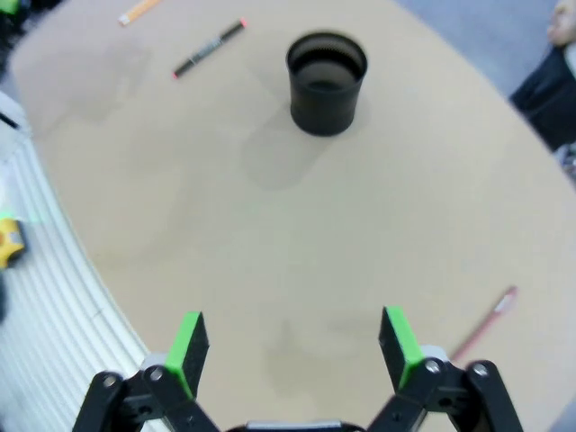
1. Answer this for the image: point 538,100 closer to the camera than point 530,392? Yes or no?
No
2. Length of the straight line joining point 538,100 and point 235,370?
101.9 cm
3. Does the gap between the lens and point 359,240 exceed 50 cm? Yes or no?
No
